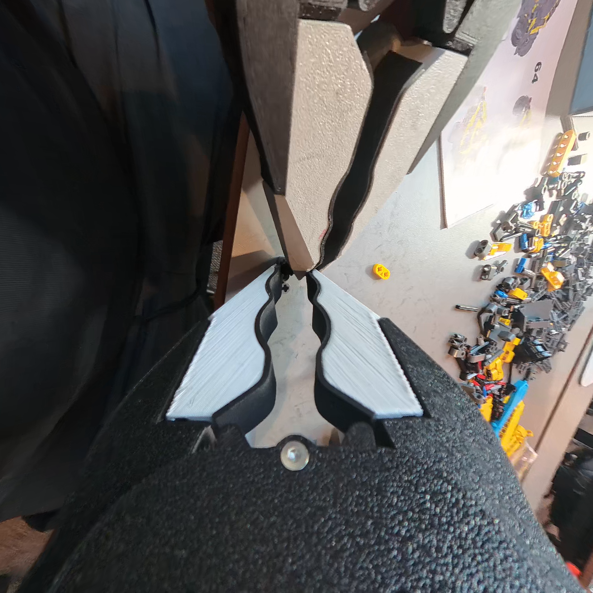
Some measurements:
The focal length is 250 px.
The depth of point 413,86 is 0.077 meters.
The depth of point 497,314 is 0.269 meters.
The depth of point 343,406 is 0.068 meters.
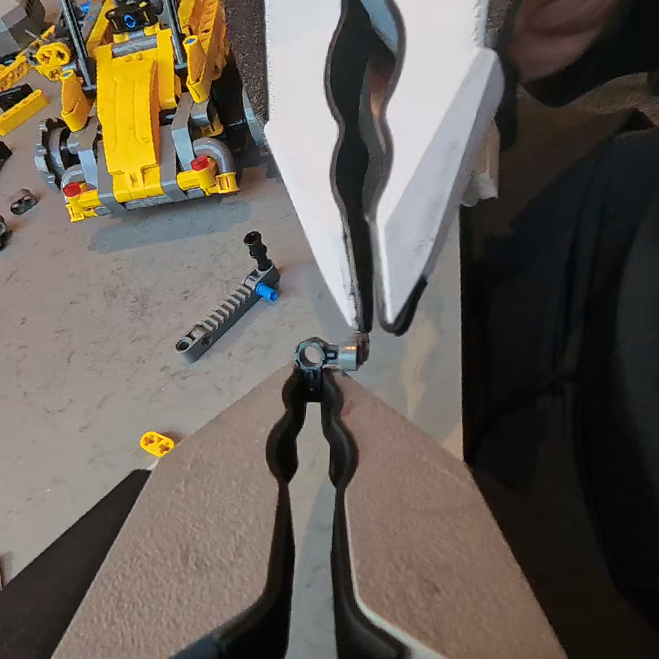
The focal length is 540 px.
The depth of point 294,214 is 0.263 meters.
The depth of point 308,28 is 0.160 meters.
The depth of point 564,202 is 0.326 meters.
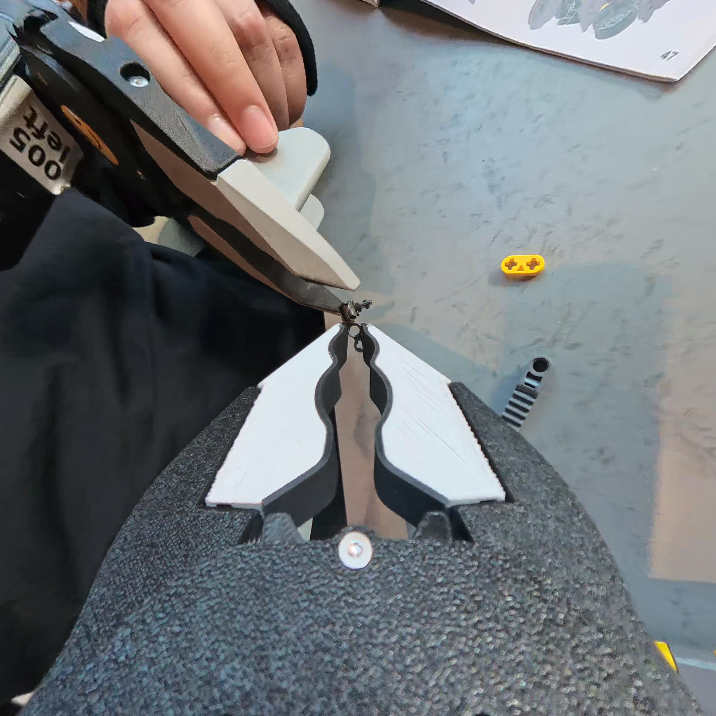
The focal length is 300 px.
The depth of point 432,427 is 0.081 meters.
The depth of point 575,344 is 0.113 meters.
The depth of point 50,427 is 0.171 meters.
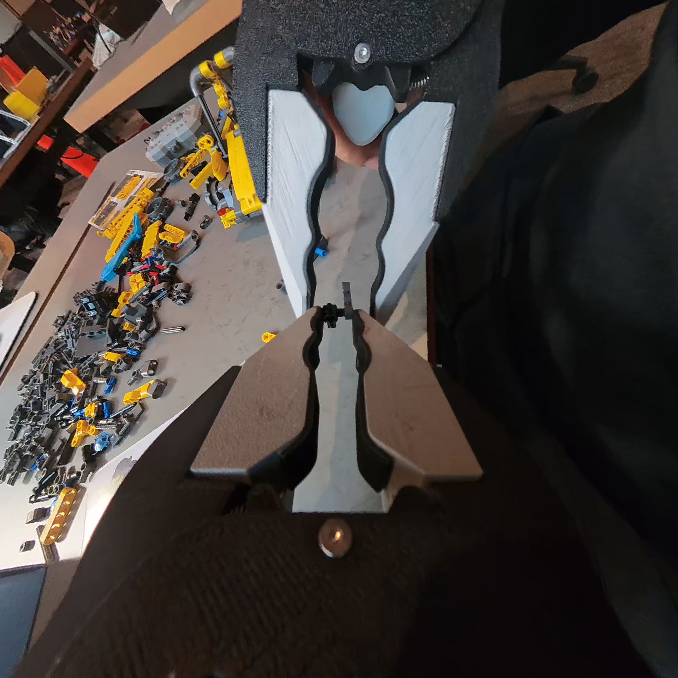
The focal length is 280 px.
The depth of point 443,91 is 0.103 meters.
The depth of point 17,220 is 1.421 meters.
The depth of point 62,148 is 1.630 meters.
